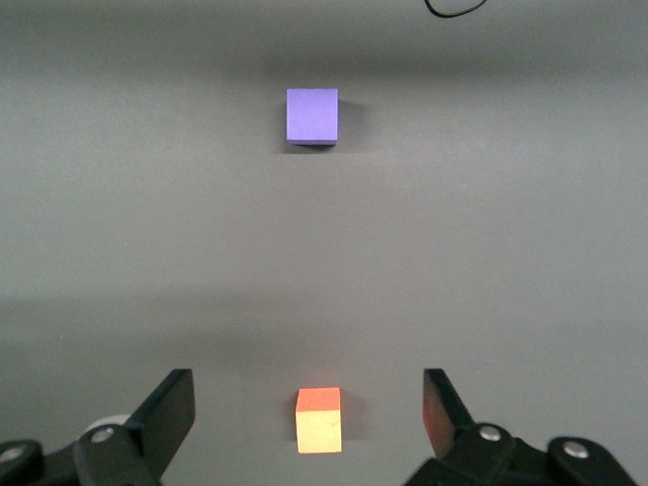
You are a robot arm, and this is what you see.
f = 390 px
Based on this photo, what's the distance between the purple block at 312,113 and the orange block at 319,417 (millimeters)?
approximately 397mm
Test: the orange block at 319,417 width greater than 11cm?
no
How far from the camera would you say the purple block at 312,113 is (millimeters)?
approximately 465mm
